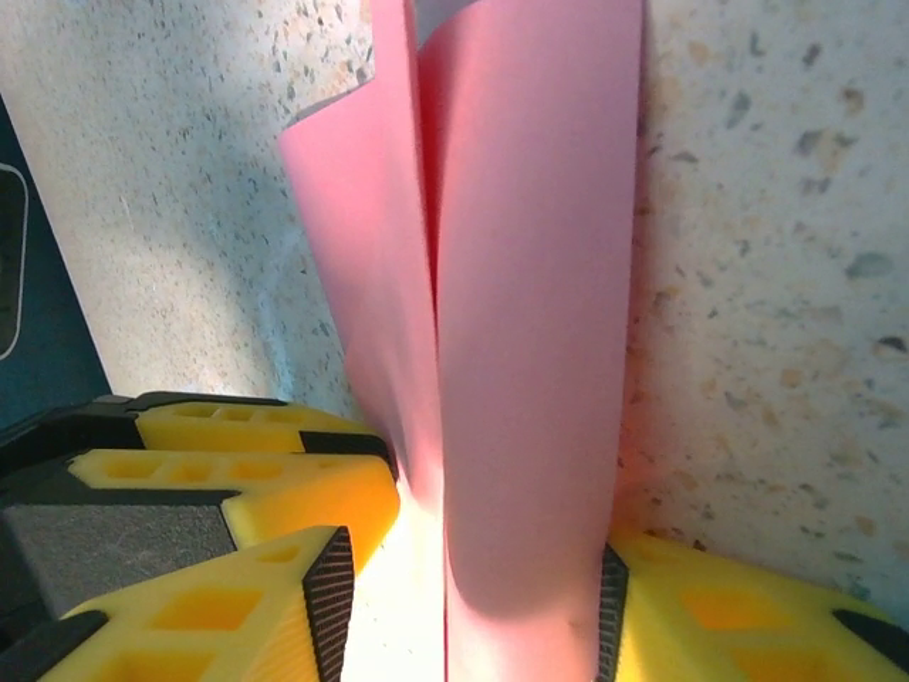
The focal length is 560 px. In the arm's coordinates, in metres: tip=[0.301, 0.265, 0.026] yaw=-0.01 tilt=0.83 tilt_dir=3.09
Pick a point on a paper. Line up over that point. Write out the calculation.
Paper: pixel (465, 185)
Spot straight below the gripper: (477, 544)
Error right in the image: about -0.009 m
Error up in the image: about 0.058 m
Image right, in the arm's axes = (cos(yaw), sin(yaw)) = (cos(-0.01), sin(-0.01)) = (1.000, -0.010)
Image up, in the arm's axes = (-sin(yaw), cos(yaw)) = (0.010, 1.000)
Move = error right * image right + error up * image up = -0.009 * (1.000, -0.010) + 0.058 * (0.010, 1.000) = (-0.008, 0.058) m
Goal = tip + move = (0.301, 0.265) + (-0.008, 0.058) = (0.293, 0.323) m
Distance to move = sqrt((-0.008)^2 + 0.058^2) = 0.059 m
Lined up before moving (within 0.02 m)? 0.059 >= 0.02, so no
